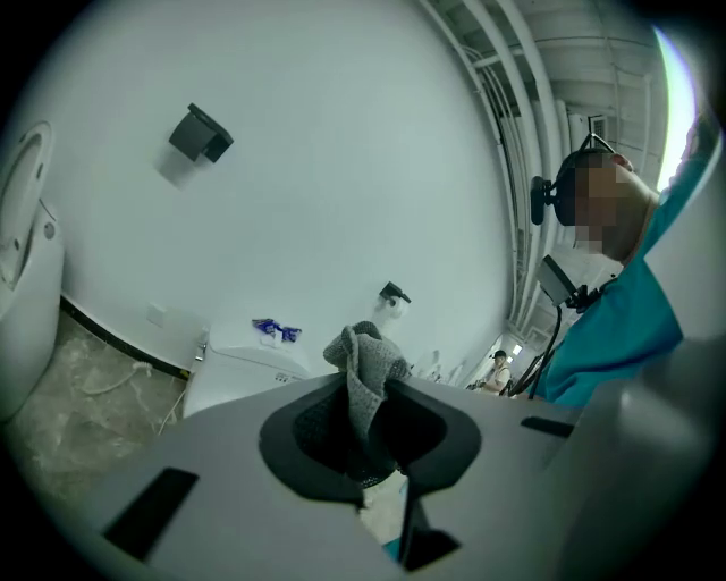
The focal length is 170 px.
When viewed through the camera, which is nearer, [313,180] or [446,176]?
[313,180]

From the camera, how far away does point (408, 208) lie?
85.3 centimetres

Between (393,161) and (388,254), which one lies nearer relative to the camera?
(393,161)

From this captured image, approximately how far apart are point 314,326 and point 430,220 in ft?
3.013

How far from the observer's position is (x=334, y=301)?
0.887m

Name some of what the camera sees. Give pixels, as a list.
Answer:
- bunched grey cloth (369,375)

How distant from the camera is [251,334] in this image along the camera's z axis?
1.583ft

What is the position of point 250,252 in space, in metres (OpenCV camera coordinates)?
(-0.433, -0.149, 0.586)

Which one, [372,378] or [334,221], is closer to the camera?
[372,378]

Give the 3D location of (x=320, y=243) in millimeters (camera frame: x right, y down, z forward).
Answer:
(-181, -206, 715)

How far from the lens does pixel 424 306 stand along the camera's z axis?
4.399ft

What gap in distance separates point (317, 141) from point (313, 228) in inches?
13.65

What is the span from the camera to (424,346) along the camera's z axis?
1.689m

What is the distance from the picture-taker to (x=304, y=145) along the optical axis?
0.502m

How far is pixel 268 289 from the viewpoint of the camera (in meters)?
0.688

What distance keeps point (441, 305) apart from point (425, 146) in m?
1.238

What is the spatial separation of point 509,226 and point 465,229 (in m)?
1.021

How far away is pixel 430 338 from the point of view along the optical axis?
5.474ft
